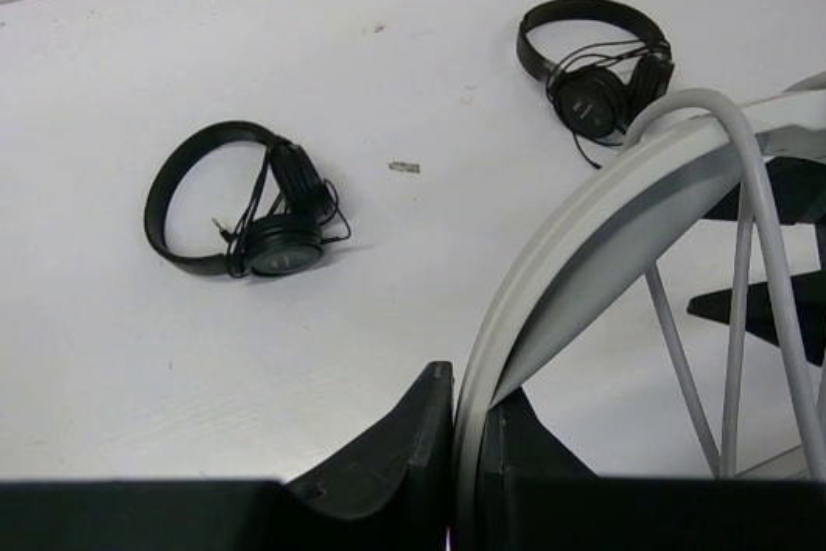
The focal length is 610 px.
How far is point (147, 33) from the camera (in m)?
0.615
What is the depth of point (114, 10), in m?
0.619
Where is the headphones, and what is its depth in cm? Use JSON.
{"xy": [596, 103], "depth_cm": 57.9}
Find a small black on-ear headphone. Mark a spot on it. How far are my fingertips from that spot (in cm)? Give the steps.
Where the fingertips would meet: at (472, 380), depth ≈ 14.9 cm
Small black on-ear headphone: at (282, 243), depth ≈ 50.5 cm
Forward = object depth − fingertip depth = 50.5 − 14.9 = 35.6 cm
Right of the fingertips ≈ -17.2 cm
Down from the fingertips ≈ -7.3 cm
Total distance = √(forward² + right² + down²) = √(35.6² + (-17.2)² + (-7.3)²) = 40.2 cm
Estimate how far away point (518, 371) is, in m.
0.117
